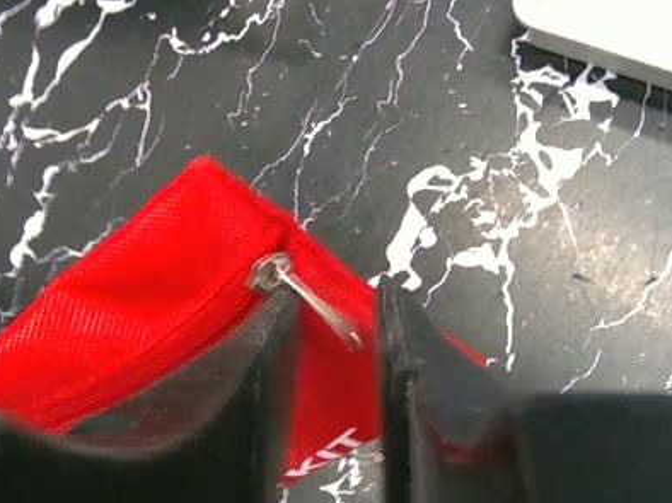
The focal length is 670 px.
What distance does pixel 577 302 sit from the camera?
0.27 metres

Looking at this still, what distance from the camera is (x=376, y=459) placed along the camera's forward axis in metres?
0.28

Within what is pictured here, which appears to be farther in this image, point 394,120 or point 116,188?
point 116,188

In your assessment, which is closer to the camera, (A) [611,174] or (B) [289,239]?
(B) [289,239]

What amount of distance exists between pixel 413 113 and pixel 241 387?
0.730 feet

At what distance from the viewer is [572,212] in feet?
0.90

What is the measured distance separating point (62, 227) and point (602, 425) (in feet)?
1.09

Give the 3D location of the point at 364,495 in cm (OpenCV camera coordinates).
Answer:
(1.2, 10.2, 28.4)

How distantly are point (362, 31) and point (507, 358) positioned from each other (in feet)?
0.52

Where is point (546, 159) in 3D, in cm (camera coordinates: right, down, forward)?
(8.9, -3.9, 27.7)

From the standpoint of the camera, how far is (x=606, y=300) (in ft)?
0.87

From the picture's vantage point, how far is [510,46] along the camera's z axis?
28.5 centimetres

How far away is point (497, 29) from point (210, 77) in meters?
0.14

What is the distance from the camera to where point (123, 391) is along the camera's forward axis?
0.513ft

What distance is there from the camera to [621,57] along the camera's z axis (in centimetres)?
24.3

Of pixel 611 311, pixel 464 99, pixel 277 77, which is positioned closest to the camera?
pixel 611 311

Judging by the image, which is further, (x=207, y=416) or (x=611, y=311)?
(x=611, y=311)

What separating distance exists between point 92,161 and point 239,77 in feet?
0.27

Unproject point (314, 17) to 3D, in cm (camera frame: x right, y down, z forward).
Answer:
(-1.0, -10.9, 30.8)

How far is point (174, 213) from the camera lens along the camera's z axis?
0.444ft

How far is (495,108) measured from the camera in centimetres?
28.4

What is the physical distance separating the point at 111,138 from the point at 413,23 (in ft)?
0.51

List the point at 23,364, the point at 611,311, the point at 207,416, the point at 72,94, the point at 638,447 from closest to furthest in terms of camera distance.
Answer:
the point at 638,447 → the point at 207,416 → the point at 23,364 → the point at 611,311 → the point at 72,94
